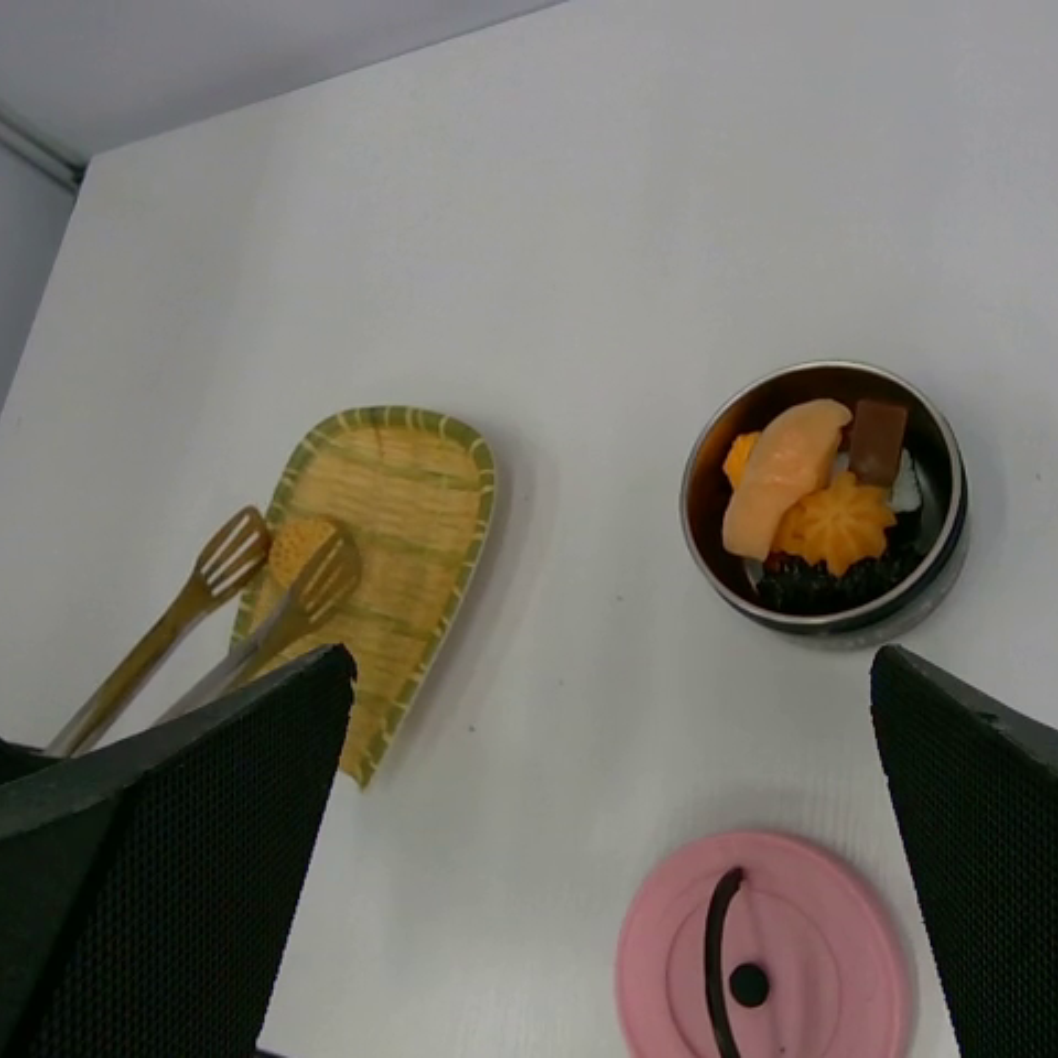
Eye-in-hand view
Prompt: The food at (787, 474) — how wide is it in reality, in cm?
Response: 3.0 cm.

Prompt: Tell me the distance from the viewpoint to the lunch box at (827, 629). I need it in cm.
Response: 35.1 cm.

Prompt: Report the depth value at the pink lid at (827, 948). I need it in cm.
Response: 34.7 cm.

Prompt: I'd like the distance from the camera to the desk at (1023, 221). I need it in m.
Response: 0.425 m.

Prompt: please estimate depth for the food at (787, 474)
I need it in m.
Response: 0.368 m.

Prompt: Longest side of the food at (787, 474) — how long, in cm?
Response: 7.5 cm.

